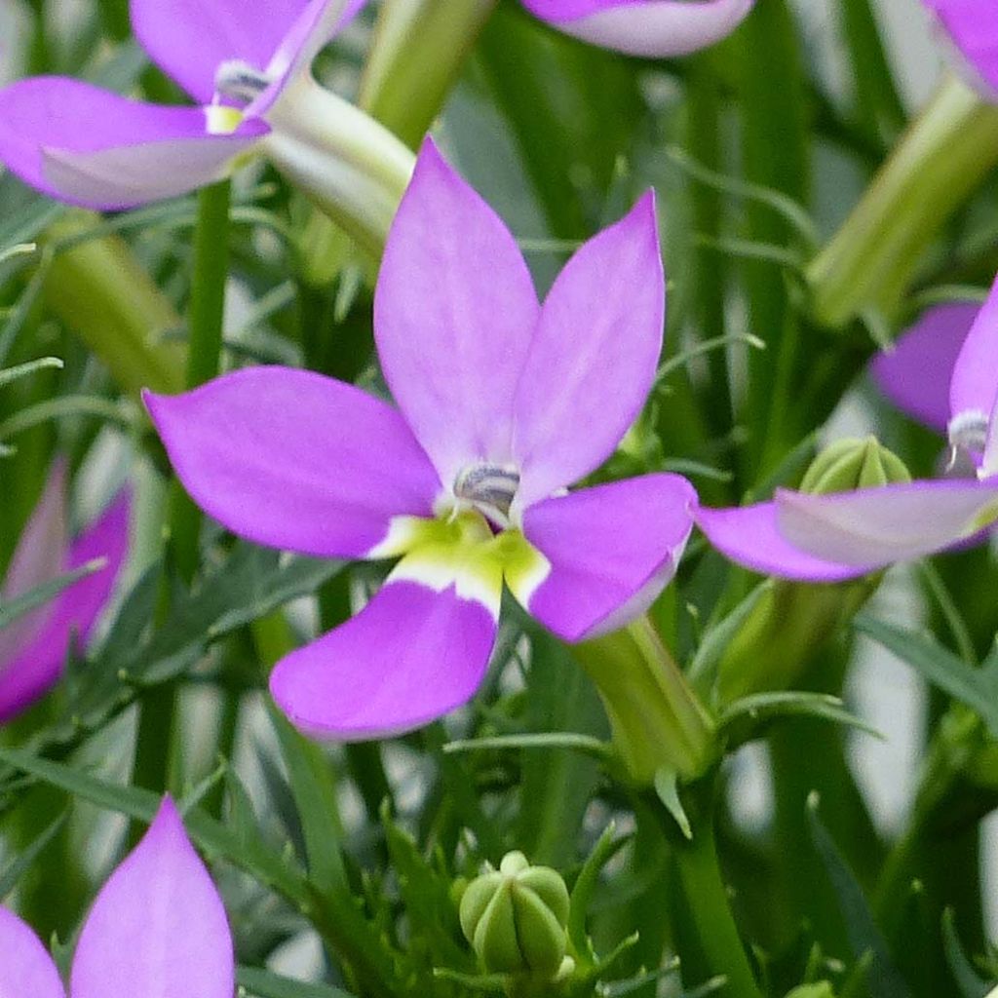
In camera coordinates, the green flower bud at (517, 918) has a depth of 6.3 in.
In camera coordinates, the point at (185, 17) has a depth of 7.3 in.
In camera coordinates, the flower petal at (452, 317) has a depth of 6.2 in.
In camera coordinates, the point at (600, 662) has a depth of 6.6 in.
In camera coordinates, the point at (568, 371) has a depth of 6.1 in.
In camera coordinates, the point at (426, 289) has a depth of 6.2 in.
